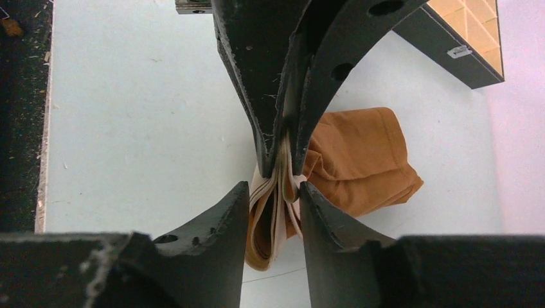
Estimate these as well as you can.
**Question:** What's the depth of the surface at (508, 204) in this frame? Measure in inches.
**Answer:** The surface at (508, 204) appears at a camera distance of 21.1 inches.

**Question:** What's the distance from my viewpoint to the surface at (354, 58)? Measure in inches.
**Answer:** The camera sees the surface at (354, 58) at a depth of 3.6 inches.

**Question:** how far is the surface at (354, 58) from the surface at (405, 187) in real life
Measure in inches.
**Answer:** distance from the surface at (405, 187) to the surface at (354, 58) is roughly 8.5 inches

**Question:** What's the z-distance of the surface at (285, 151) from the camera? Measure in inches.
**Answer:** By my estimate, the surface at (285, 151) is 5.4 inches from the camera.

